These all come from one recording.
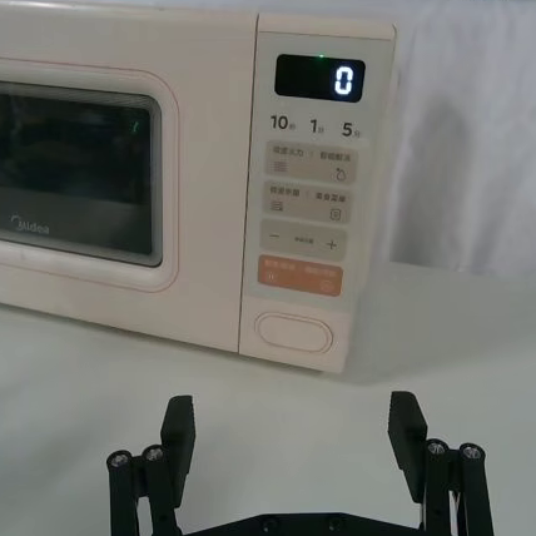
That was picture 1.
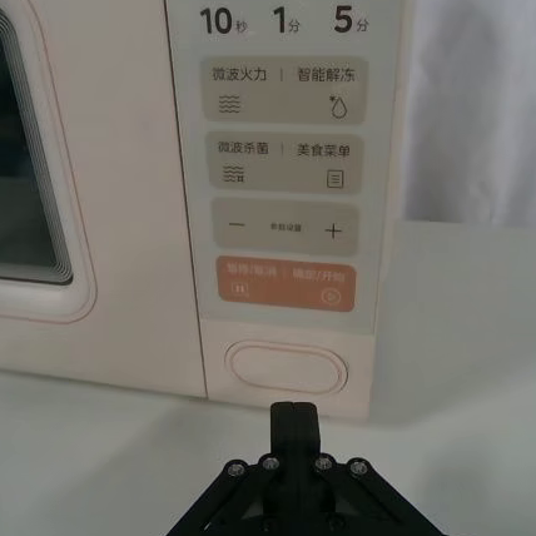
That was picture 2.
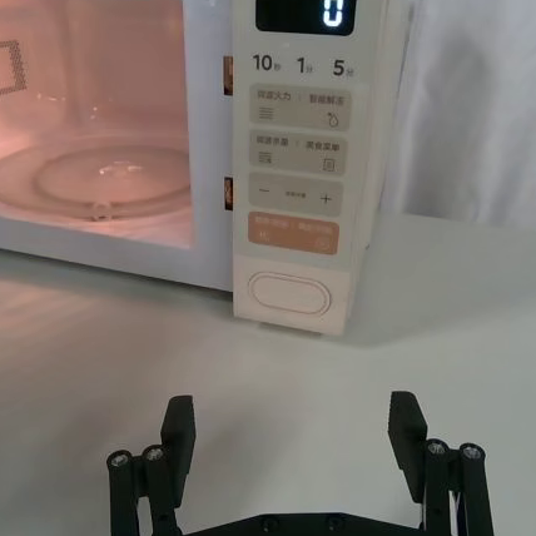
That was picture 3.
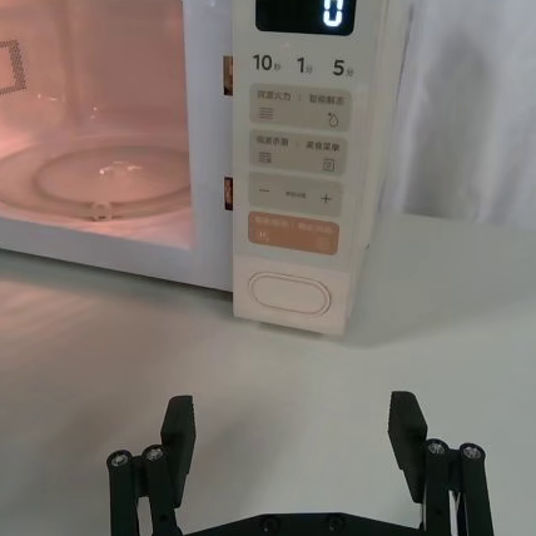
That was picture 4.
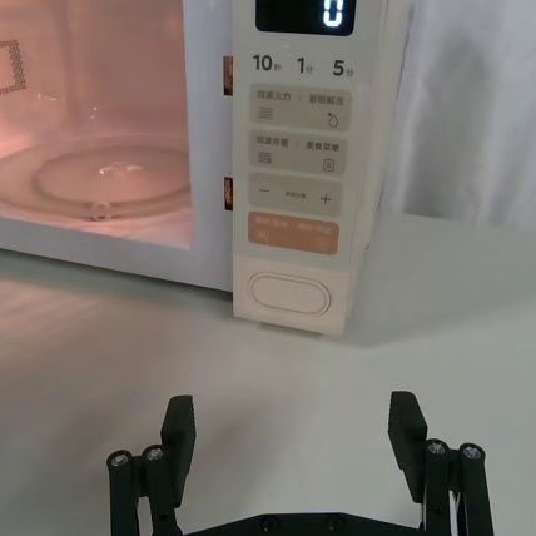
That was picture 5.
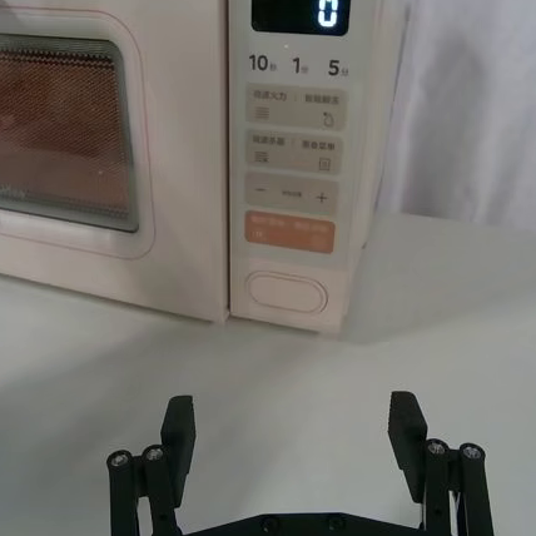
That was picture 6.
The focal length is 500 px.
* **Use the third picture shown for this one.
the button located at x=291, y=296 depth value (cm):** 34
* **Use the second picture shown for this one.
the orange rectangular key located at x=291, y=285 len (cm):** 6
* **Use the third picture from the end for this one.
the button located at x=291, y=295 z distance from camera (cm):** 34
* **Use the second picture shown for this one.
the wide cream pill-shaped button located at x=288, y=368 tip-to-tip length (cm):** 6
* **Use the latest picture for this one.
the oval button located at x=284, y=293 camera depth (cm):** 34
